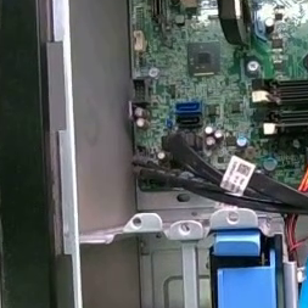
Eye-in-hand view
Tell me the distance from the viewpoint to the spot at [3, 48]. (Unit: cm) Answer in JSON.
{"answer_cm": 18.1}

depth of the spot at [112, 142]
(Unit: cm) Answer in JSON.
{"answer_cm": 28.6}

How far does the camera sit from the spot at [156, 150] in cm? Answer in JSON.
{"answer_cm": 32.6}

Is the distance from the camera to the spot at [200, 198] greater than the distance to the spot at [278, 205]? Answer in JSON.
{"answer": true}

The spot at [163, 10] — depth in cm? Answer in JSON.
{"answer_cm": 33.2}

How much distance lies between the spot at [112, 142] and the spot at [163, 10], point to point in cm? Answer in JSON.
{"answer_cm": 10.4}

